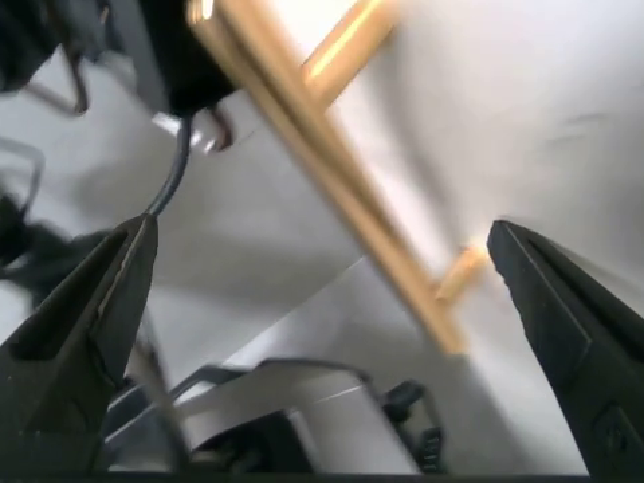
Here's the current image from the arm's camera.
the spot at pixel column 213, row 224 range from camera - 30 inches.
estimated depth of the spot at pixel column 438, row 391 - 29 inches.
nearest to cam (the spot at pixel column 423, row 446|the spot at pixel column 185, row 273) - The spot at pixel column 423, row 446.
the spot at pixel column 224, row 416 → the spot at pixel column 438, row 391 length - 14 inches.
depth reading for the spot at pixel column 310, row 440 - 28 inches.
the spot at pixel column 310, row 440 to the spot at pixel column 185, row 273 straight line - 14 inches.
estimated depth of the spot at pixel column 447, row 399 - 29 inches.
